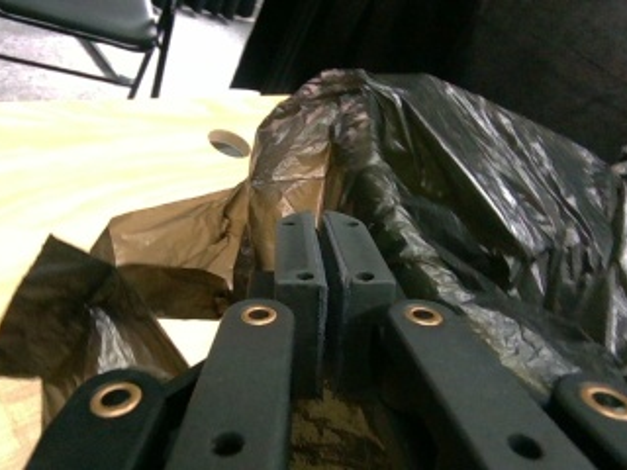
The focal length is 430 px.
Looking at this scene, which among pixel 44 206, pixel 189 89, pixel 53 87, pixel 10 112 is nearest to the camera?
pixel 44 206

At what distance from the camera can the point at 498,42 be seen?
4.110 feet

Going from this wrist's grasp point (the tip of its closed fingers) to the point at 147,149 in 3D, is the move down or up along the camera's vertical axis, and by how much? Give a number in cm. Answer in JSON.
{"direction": "up", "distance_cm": 8.6}

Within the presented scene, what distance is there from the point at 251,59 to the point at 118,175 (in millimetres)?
1317

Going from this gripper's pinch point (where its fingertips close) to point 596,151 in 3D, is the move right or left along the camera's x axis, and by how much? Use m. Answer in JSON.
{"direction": "right", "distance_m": 0.730}

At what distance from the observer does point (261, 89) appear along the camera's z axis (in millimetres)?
1593

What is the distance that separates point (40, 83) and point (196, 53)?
0.835 meters

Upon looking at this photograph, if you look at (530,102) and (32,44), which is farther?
(32,44)

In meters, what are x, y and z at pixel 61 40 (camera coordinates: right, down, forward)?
(-0.935, -0.725, 1.484)

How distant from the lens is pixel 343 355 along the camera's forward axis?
8.1cm

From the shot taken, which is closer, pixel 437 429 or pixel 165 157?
pixel 437 429

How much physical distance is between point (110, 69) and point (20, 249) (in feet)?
4.933

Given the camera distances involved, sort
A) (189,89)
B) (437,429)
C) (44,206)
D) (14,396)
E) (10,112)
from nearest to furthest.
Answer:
(437,429), (14,396), (44,206), (10,112), (189,89)

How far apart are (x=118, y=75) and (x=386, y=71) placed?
96.8cm

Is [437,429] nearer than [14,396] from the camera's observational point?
Yes

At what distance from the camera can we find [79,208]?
300mm

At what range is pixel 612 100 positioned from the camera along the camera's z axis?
1.130 meters

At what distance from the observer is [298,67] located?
1.533 metres

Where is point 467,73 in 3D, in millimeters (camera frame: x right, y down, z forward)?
(459, -487, 1318)

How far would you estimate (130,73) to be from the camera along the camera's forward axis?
1.550 metres

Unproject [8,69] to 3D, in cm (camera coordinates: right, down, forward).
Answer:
(-99.4, -54.2, 128.8)

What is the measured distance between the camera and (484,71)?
4.228 feet

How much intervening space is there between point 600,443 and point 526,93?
1.373m

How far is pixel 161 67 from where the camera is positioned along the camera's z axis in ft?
3.335

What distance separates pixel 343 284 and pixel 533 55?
53.91 inches

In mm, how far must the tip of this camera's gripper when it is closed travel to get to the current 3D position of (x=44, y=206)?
260

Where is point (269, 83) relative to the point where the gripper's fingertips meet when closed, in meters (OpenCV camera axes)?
(-0.166, -0.569, 1.448)
